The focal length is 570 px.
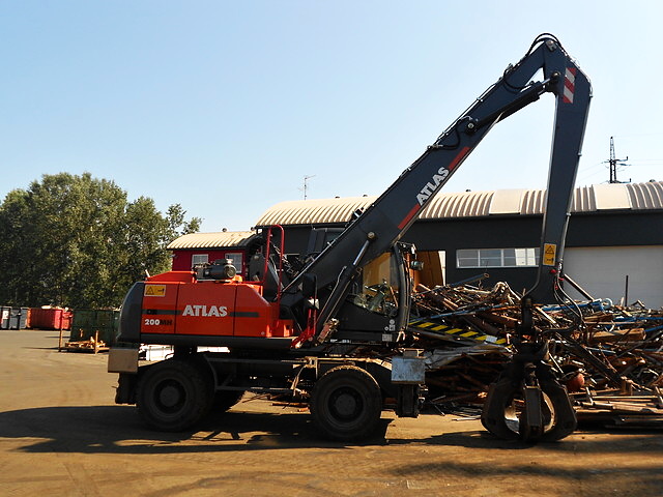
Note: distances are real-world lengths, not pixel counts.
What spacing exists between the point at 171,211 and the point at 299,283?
135 feet

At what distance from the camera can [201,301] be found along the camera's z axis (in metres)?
9.10

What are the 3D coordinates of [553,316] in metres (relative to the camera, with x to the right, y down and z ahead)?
(4.60, 1.41, 11.91)

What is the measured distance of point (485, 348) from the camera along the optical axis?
11.4 m

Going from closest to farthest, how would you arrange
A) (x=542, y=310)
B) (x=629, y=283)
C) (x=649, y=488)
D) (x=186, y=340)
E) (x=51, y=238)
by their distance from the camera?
1. (x=649, y=488)
2. (x=186, y=340)
3. (x=542, y=310)
4. (x=629, y=283)
5. (x=51, y=238)

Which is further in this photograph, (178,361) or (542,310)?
(542,310)

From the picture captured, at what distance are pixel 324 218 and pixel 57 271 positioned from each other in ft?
125

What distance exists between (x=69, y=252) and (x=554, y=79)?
48476mm

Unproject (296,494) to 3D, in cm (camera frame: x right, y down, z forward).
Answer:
(-36, 253, 590)

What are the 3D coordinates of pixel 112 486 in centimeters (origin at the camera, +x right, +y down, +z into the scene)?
(-237, 257, 621)

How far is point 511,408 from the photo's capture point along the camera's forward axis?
8984mm

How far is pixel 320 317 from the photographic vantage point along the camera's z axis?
9180 mm

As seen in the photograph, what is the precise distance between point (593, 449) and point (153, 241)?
4389 centimetres

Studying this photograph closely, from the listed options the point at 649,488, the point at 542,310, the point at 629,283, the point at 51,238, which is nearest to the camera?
the point at 649,488

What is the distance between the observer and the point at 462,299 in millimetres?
13250

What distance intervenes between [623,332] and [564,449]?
4.81 m

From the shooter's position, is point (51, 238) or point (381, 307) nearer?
point (381, 307)

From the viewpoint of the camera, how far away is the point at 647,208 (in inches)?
918

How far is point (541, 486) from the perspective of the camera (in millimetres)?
6145

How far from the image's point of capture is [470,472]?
665 centimetres

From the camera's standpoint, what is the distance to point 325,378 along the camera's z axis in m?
8.66

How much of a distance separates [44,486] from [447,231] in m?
22.1

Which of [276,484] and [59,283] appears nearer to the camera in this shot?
[276,484]
